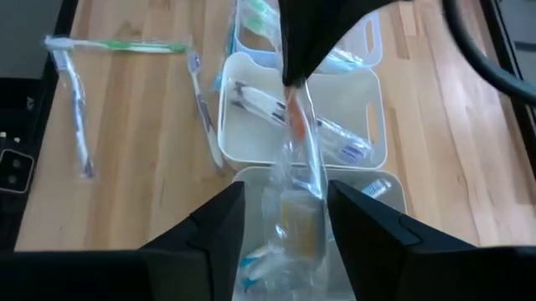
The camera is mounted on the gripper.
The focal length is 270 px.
sideways offset of the blue-accented toothbrush seen at (194, 62) from fingertips:
11.7 centimeters left
camera range to the blue-accented toothbrush seen at (194, 62):
39.9 centimeters
